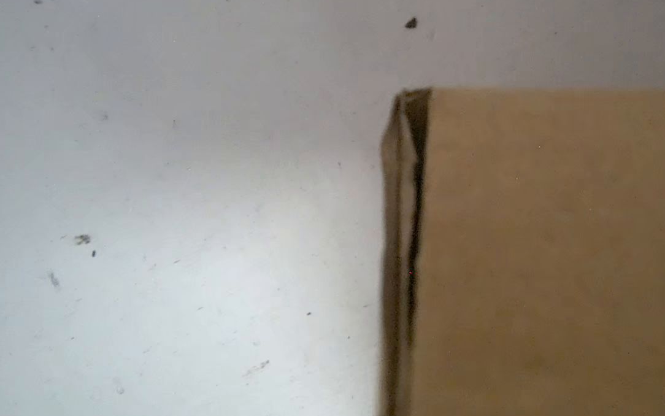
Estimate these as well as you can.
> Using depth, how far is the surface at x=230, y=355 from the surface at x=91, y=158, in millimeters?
~90 millimeters
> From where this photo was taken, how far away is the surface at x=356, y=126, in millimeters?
Roughly 145 millimeters from the viewpoint.
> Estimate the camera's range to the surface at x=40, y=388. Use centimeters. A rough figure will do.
22 centimeters from the camera.
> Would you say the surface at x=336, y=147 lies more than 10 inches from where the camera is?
no
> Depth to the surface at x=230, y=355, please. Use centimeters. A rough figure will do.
Its depth is about 19 centimeters.
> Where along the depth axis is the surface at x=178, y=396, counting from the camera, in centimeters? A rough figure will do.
Somewhere near 20 centimeters.
